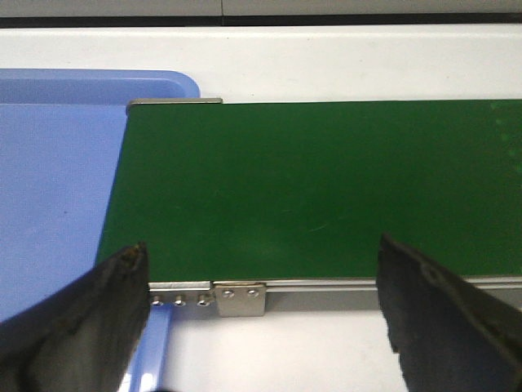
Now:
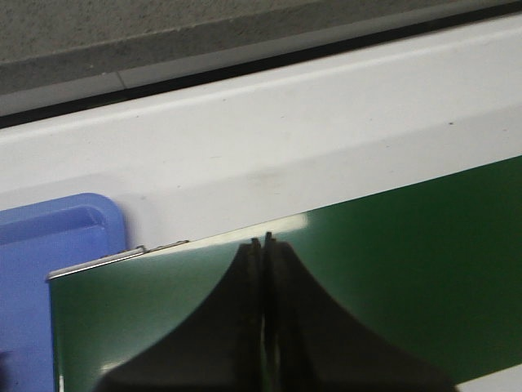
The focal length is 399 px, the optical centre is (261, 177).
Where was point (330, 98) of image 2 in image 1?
[410, 54]
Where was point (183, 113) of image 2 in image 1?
[268, 42]
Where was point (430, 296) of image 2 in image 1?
[496, 194]
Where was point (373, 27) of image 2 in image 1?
[460, 3]
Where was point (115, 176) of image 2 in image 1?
[197, 76]
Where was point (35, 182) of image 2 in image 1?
[127, 67]
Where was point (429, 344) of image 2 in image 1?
[491, 234]
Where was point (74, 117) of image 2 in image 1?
[173, 29]
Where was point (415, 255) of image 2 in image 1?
[485, 158]
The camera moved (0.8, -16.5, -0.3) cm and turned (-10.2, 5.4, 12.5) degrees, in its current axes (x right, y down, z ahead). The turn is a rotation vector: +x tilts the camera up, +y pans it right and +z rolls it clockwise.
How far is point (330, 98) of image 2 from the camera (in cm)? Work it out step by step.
In image 1: (410, 54)
Lens distortion: small
Corrected for the turn = (410, 54) rotated by (10.2, -5.4, -12.5) degrees = (340, -52)
Parallax in y = -52 - 98 = -150 px
Pixels from centre = -52 - 177 = -229 px
Depth = (focal length · move down - pixels from centre · move ahead) / parallax = (399 · (-16.5) - (-229) · (-0.3)) / (-150) = (-6583.5 - 68.7) / (-150) = -6652.2 / (-150) = 44.3 cm
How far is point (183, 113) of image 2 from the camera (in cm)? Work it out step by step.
In image 1: (268, 42)
Lens distortion: small
Corrected for the turn = (268, 42) rotated by (10.2, -5.4, -12.5) degrees = (189, -38)
Parallax in y = -38 - 113 = -151 px
Pixels from centre = -38 - 177 = -215 px
Depth = (focal length · move down - pixels from centre · move ahead) / parallax = (399 · (-16.5) - (-215) · (-0.3)) / (-151) = (-6583.5 - 64.5) / (-151) = -6648 / (-151) = 44.0 cm
